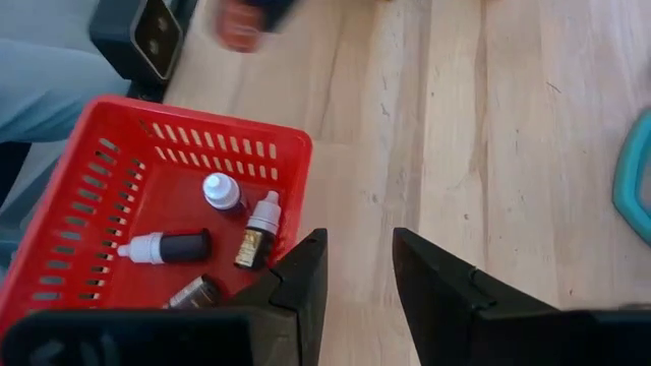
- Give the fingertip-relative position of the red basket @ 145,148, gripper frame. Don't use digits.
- One hundred eighteen millimetres to the left, eight millimetres up and ninety-two millimetres forward
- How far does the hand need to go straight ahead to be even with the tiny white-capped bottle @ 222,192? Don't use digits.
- Sixty-one millimetres
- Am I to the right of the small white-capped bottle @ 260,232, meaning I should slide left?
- Yep
